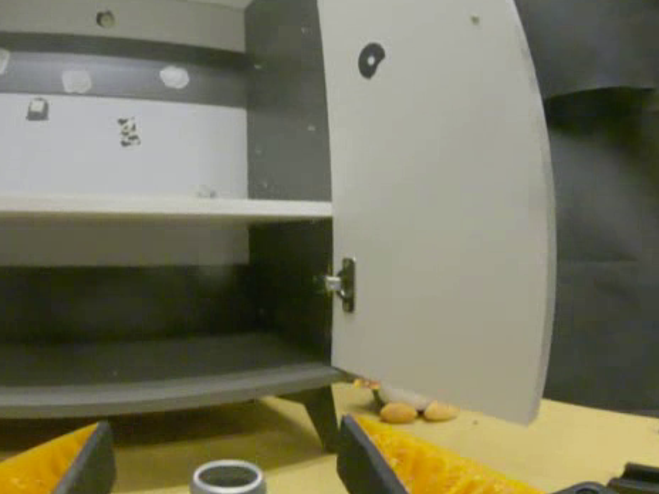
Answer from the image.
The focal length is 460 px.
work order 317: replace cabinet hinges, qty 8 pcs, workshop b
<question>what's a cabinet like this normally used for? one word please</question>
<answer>storage</answer>
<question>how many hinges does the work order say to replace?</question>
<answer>it says to replace 8 hinges.</answer>
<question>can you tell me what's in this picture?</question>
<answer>a small grey and white cabinet with its door open stands on a yellowish surface, with a few rounded stone-like things behind the door and orange-padded gripper fingers at the bottom.</answer>
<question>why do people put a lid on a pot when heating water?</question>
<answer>a lid keeps the heat in, so the water boils faster.</answer>
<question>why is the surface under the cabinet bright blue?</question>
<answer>it isn't blue, the surface under the cabinet is yellowish.</answer>
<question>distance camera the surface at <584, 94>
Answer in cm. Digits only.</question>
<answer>93.5</answer>
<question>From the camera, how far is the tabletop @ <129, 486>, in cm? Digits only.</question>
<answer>37.7</answer>
